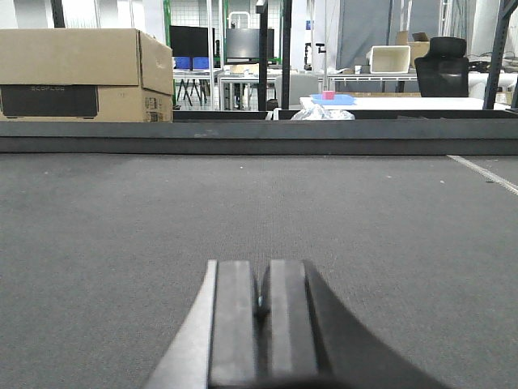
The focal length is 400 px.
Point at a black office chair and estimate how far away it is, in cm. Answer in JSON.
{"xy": [441, 57], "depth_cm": 274.3}
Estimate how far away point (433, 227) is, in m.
0.568
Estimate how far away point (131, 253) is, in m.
0.497
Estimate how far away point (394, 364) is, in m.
0.073
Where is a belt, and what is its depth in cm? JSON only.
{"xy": [259, 202], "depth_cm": 66.2}
